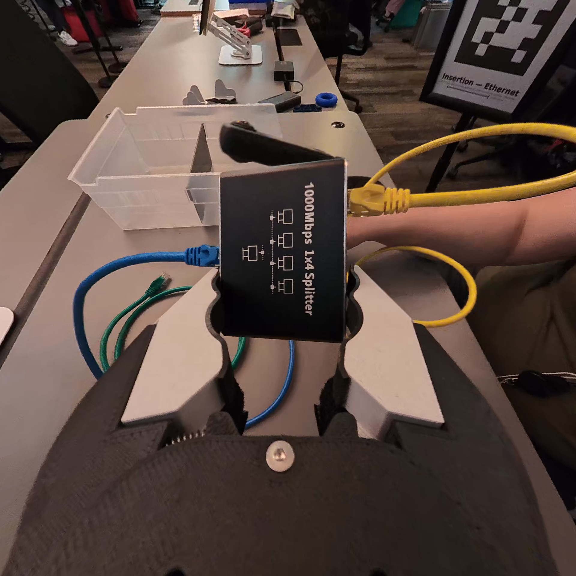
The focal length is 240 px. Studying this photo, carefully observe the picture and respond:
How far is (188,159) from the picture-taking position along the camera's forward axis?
49.8 cm

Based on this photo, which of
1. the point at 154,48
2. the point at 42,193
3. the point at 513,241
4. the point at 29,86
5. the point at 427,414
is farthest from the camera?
the point at 154,48

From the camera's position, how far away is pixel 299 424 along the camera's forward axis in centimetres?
25.5

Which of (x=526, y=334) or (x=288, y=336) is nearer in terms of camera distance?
(x=288, y=336)

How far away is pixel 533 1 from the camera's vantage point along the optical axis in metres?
0.455

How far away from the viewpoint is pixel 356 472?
0.048 metres

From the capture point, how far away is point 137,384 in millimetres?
69

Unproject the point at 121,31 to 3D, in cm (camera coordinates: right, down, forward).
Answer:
(-240.1, -368.6, 347.5)

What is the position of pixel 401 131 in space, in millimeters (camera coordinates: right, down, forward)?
(943, -1300, 2007)

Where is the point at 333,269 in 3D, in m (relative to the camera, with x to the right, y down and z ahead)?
(0.020, -0.008, 0.109)

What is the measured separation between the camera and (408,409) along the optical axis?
0.062 m

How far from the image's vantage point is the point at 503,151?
5.703 feet

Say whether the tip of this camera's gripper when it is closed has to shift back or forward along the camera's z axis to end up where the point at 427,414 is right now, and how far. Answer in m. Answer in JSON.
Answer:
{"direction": "back", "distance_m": 0.092}

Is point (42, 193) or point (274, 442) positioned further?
point (42, 193)

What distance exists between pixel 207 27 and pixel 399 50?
3.584m

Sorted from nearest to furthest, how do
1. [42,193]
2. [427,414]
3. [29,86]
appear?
1. [427,414]
2. [42,193]
3. [29,86]

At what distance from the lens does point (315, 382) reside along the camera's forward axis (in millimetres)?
278

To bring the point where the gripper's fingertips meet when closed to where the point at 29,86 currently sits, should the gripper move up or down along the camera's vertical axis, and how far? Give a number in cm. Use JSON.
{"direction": "up", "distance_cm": 55.2}

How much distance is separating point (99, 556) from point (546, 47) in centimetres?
87.2

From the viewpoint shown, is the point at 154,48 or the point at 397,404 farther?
the point at 154,48

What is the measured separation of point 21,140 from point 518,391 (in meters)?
3.178

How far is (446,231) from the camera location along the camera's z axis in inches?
12.64

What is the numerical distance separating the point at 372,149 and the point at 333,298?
1.865ft

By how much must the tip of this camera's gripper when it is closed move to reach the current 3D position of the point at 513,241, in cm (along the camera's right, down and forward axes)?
(30.1, -4.8, 17.0)

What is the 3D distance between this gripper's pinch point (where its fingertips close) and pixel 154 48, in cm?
144.3

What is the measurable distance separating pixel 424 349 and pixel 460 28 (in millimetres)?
826

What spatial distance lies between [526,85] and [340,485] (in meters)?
0.853
